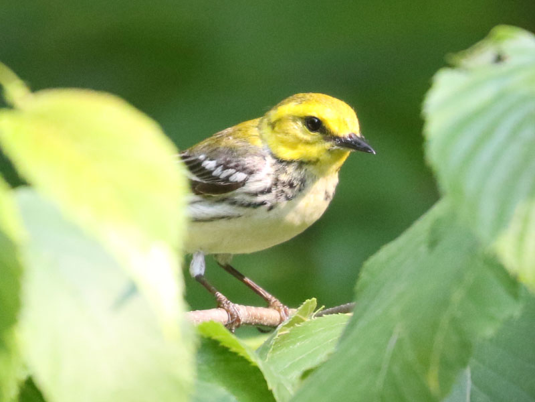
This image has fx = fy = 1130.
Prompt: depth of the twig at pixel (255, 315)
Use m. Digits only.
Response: 0.288

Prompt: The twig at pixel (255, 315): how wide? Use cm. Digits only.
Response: 0.4

